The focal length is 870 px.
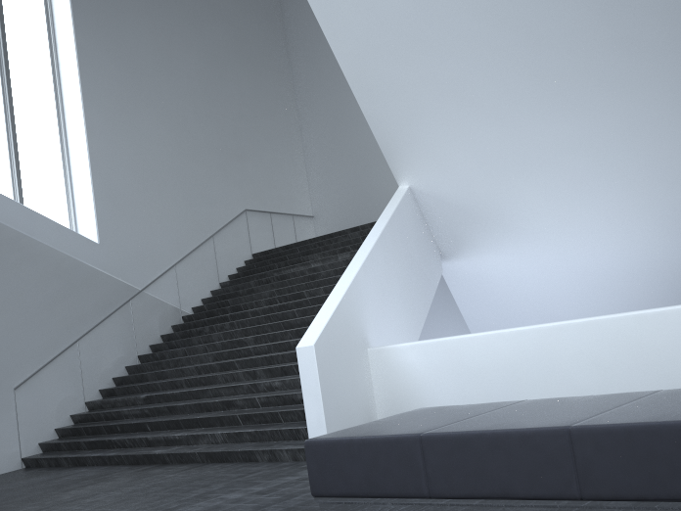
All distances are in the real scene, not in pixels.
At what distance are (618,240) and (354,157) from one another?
10617 millimetres

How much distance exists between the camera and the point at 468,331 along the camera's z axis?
68.3 ft

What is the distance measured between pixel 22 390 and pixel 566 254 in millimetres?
9288

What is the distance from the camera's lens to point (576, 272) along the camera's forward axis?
49.2ft

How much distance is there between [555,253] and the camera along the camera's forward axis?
14.8m

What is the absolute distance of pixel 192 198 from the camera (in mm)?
19430

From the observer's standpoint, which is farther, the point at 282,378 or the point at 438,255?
the point at 438,255

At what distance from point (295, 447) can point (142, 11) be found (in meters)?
12.5

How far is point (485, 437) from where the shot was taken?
563 cm

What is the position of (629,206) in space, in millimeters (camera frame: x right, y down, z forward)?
(4291, -733, 12721)

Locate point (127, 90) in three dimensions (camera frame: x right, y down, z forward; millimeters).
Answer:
(-4419, -3431, 18076)

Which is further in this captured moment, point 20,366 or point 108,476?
point 20,366

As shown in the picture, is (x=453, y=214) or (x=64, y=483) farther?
(x=453, y=214)

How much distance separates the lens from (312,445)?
670 cm

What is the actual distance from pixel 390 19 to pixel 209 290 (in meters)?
9.36

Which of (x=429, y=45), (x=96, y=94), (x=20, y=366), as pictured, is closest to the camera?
(x=429, y=45)

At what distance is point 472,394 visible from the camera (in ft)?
33.8

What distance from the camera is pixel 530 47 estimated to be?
35.9ft

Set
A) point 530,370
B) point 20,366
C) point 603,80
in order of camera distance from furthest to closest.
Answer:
point 20,366, point 603,80, point 530,370

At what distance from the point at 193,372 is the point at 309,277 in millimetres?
3194

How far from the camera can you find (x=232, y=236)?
809 inches

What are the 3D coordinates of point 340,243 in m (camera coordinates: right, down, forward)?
(0.01, -0.26, 18.14)

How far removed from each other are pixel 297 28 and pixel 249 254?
7.27 m
